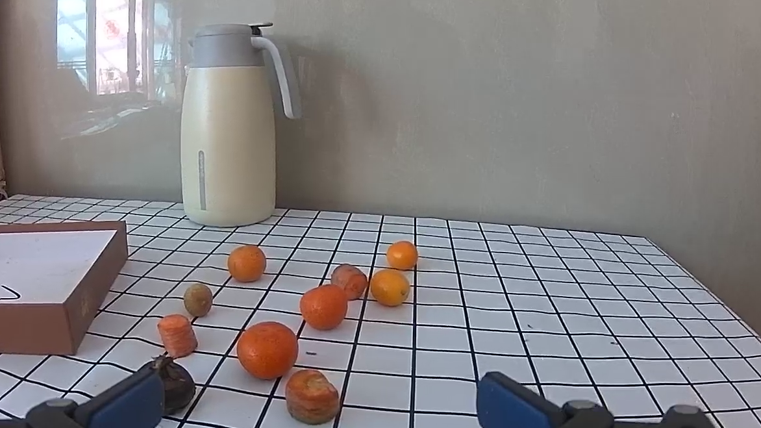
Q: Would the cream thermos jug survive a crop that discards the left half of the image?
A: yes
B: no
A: B
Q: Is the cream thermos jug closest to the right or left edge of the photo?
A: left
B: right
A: A
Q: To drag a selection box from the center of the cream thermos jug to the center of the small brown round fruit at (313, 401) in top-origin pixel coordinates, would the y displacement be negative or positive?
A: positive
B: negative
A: A
